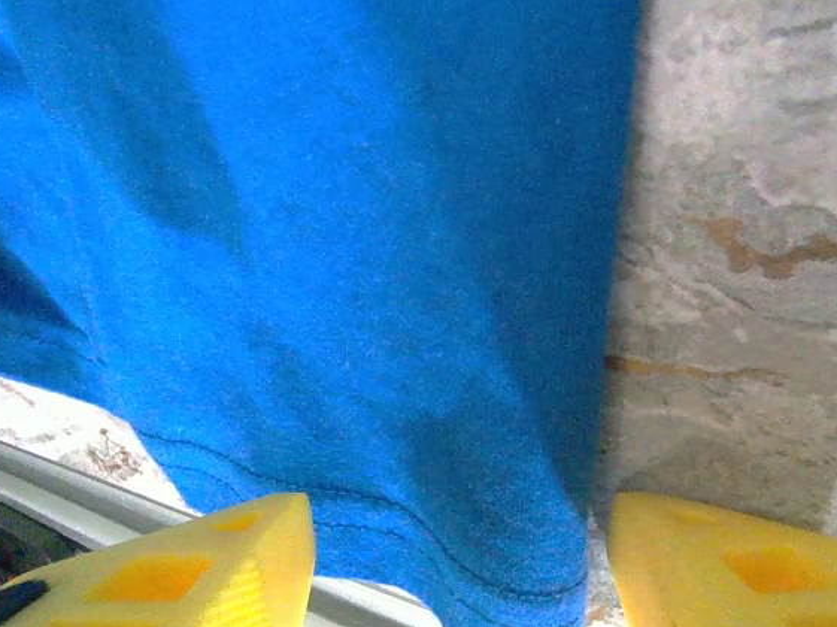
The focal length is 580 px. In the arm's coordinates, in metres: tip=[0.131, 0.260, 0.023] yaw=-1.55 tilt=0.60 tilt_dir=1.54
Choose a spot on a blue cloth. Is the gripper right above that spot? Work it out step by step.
Blue cloth: pixel (299, 181)
Where the gripper would land: (488, 492)
Offset right in the image ≈ -0.037 m
Offset up in the image ≈ 0.049 m
Image right, in the arm's axes = (cos(yaw), sin(yaw)) = (cos(-1.55), sin(-1.55)) = (0.021, -1.000)
Image up, in the arm's axes = (-sin(yaw), cos(yaw)) = (1.000, 0.021)
Move = offset right × image right + offset up × image up = -0.037 × (0.021, -1.000) + 0.049 × (1.000, 0.021) = (0.048, 0.038) m
New position = tip + move = (0.131, 0.260) + (0.048, 0.038) = (0.179, 0.298) m
Distance to move = √(0.048² + 0.038²) = 0.061 m
Lined up (within 0.02 m)? 0.061 ≥ 0.02, so no
